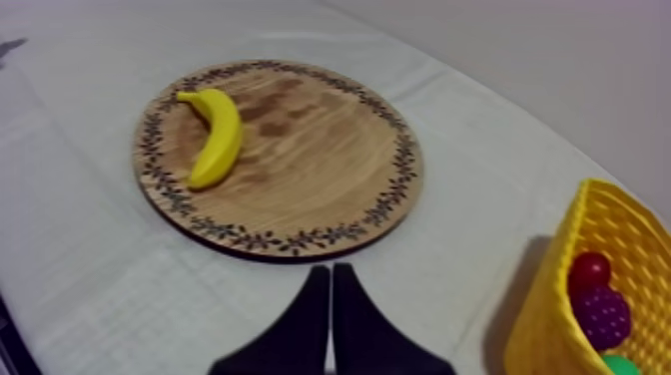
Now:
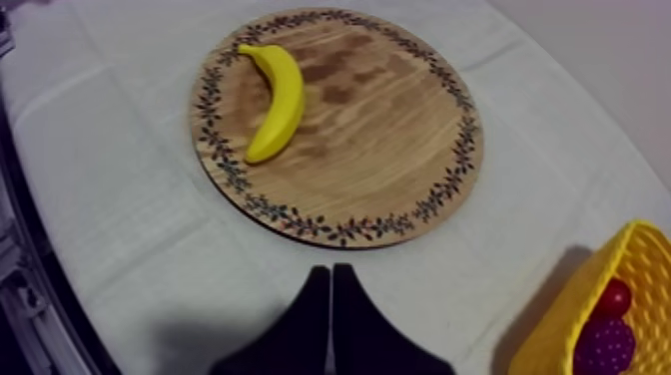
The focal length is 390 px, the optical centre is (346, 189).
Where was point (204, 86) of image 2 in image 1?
[145, 129]
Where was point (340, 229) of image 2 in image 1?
[291, 241]
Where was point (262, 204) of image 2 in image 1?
[208, 225]
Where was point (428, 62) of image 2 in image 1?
[358, 95]
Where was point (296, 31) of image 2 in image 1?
[230, 80]
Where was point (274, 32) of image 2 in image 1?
[209, 82]
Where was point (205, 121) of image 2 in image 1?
[147, 157]
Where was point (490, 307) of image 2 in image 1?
[465, 302]
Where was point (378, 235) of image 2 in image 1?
[331, 242]
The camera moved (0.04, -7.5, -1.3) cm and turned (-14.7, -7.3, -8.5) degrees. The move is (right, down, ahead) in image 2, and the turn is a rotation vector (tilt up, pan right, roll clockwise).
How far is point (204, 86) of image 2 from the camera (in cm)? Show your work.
In image 1: (145, 129)
Lens distortion: too large to triangulate
Depth by eye ~ 36.1 cm
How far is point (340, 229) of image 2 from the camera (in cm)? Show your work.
In image 1: (291, 241)
Lens distortion: small
Without the rotation = (291, 241) rotated by (14.7, 7.3, 8.5) degrees = (342, 136)
Disparity in y = 136 - 229 = -93 px
Pixels from centre = 136 - 189 = -53 px
Depth = (focal length * move down - pixels from centre * move ahead) / disparity = (390 * (-7.5) - (-53) * (-1.3)) / (-93) = (-2925 - 68.9) / (-93) = -2993.9 / (-93) = 32.2 cm
